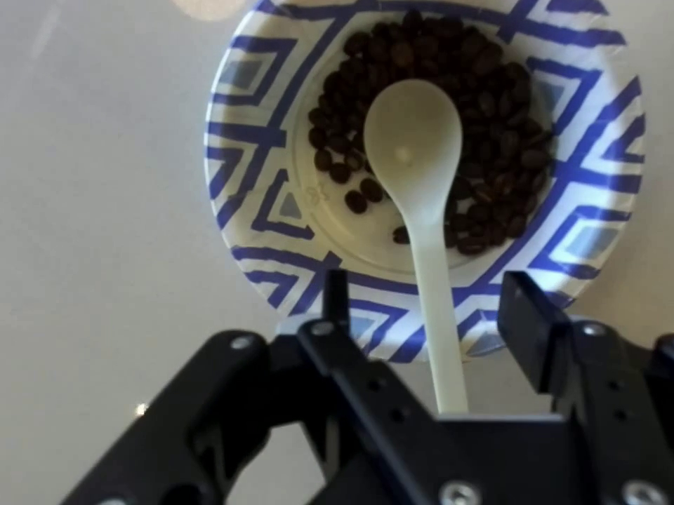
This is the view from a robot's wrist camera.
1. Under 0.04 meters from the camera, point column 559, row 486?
no
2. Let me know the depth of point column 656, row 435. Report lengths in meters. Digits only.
0.083
